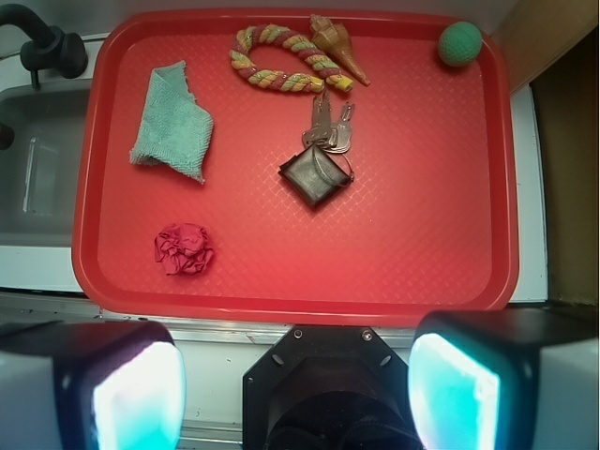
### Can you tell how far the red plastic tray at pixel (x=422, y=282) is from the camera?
0.286 meters

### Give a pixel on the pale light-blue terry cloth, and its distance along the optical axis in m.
(x=171, y=123), 0.299 meters

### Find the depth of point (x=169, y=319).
0.289 meters

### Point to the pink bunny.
I don't see the pink bunny anywhere in the frame.

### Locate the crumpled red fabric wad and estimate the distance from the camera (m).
(x=185, y=247), 0.258 meters

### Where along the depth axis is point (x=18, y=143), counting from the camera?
0.313 meters

